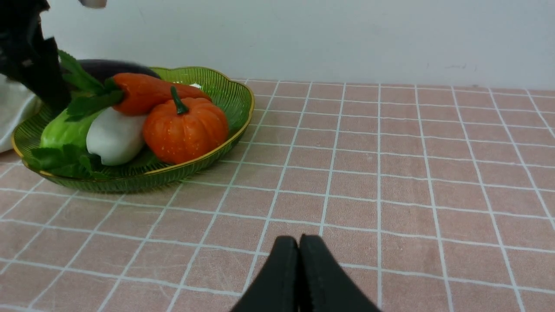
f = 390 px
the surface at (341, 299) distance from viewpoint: 8.0 cm
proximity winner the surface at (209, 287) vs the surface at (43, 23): The surface at (209, 287)
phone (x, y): Can't see any phone
